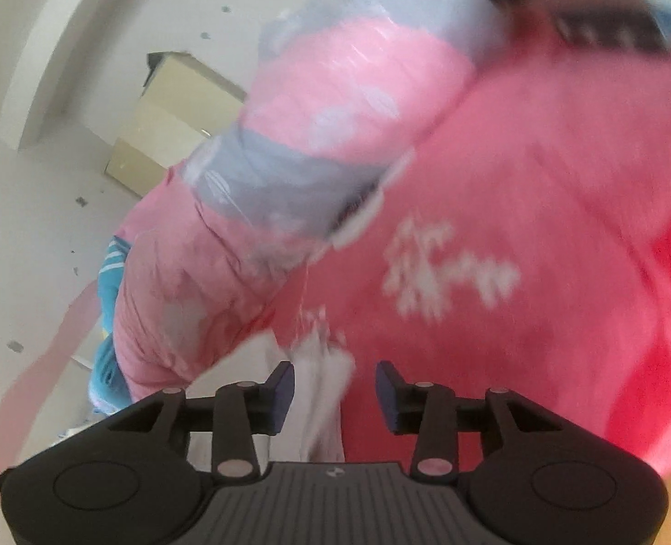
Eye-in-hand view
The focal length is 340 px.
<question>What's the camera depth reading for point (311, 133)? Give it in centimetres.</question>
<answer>Around 39.3cm.</answer>
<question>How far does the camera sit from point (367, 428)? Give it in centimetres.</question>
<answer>Around 19.3cm.</answer>
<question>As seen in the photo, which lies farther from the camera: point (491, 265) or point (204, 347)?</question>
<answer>Point (204, 347).</answer>
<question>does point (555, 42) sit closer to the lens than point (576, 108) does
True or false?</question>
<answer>False.</answer>
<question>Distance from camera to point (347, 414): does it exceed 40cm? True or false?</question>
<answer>False.</answer>
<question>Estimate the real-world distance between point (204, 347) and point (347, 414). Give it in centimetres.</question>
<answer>Around 45.7cm.</answer>
